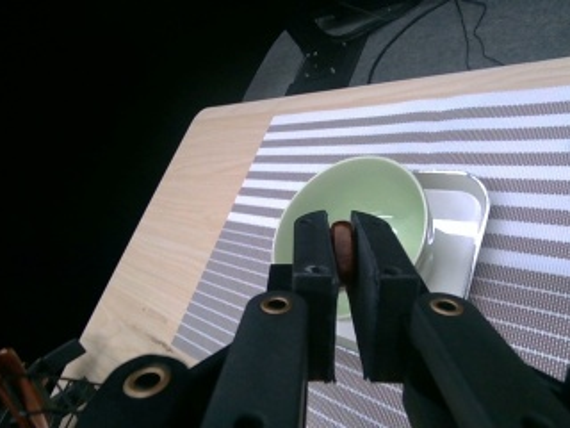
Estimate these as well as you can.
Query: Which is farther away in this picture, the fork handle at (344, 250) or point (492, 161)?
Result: Between point (492, 161) and the fork handle at (344, 250), the one that lies farther from the camera is point (492, 161).
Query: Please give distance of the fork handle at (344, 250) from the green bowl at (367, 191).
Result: The green bowl at (367, 191) lies at a distance from the fork handle at (344, 250) of about 8.4 in.
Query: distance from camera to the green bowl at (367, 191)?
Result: The distance between the lens and the green bowl at (367, 191) is 12.0 in.
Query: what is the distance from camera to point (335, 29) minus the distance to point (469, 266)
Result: The depth offset of point (335, 29) relative to point (469, 266) is 54.8 in.
